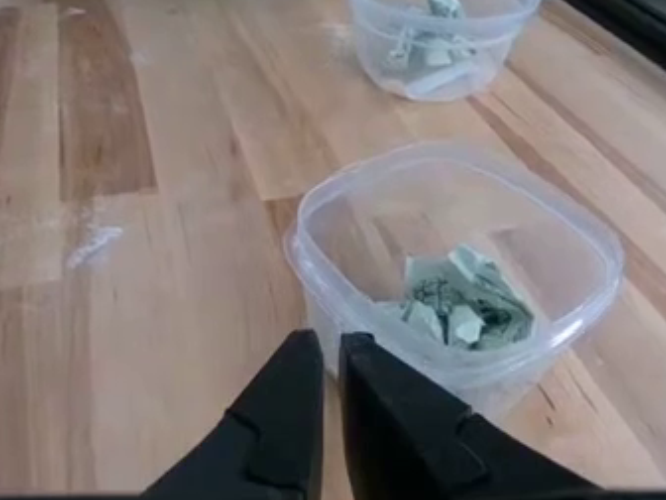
distance camera the spot at pixel column 450, row 471
[A] 11.5 cm [B] 3.4 cm [C] 6.2 cm [D] 21.1 cm
C
distance camera the spot at pixel column 141, row 66
[A] 37.6 cm [B] 98.7 cm [C] 23.2 cm [D] 60.9 cm
A
distance camera the spot at pixel column 403, row 262
[A] 26.7 cm [B] 12.3 cm
A
distance camera the spot at pixel column 262, row 272
[A] 25.6 cm [B] 16.3 cm
A
distance camera the spot at pixel column 500, row 100
[A] 22.1 cm [B] 37.4 cm
B
distance camera the spot at pixel column 201, row 197
[A] 9.8 cm [B] 16.8 cm [C] 28.8 cm [D] 49.4 cm
C
